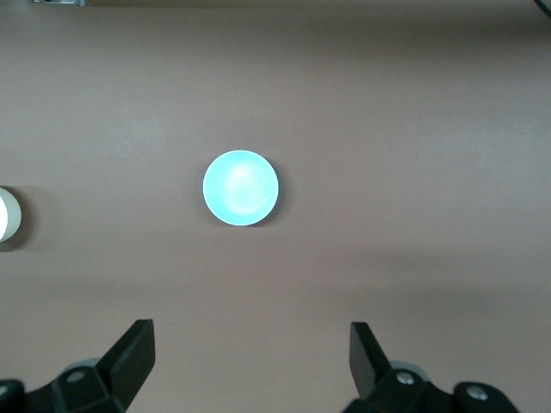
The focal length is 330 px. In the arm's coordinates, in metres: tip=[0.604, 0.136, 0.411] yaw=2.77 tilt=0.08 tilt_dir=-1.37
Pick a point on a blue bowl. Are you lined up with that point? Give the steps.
Blue bowl: pixel (239, 182)
Where the gripper would land: (280, 231)
Gap right in the picture ≈ -0.069 m
Gap up in the picture ≈ 0.085 m
Picture right, in the arm's axes = (cos(yaw), sin(yaw)) = (cos(2.77), sin(2.77)) = (-0.932, 0.363)
Picture up, in the arm's axes = (-sin(yaw), cos(yaw)) = (-0.363, -0.932)
Move = gap right × picture right + gap up × picture up = -0.069 × (-0.932, 0.363) + 0.085 × (-0.363, -0.932) = (0.033, -0.104) m
Target = tip + move = (0.604, 0.136) + (0.033, -0.104) = (0.637, 0.032) m
Distance to move = √(0.033² + (-0.104)²) = 0.109 m
Lined up (within 0.02 m)? 0.109 ≥ 0.02, so no
